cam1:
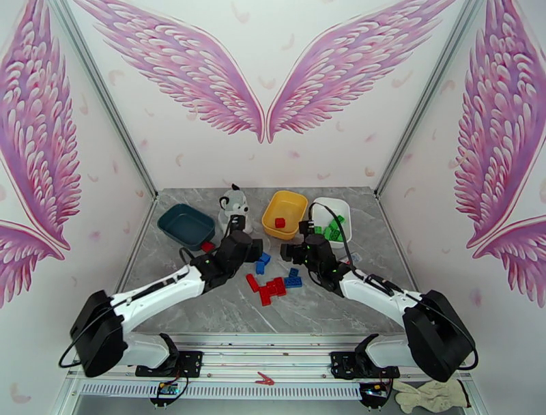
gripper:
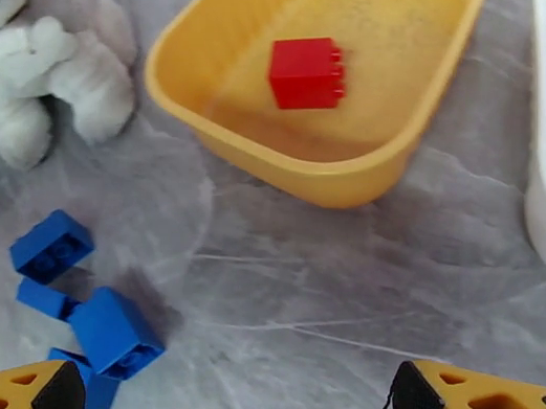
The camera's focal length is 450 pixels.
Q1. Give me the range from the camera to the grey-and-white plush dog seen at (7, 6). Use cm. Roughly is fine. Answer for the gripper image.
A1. around 21 cm

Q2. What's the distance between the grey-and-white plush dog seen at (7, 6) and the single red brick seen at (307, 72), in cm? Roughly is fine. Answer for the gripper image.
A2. around 18 cm

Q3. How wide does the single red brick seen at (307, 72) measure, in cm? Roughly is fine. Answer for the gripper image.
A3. around 5 cm

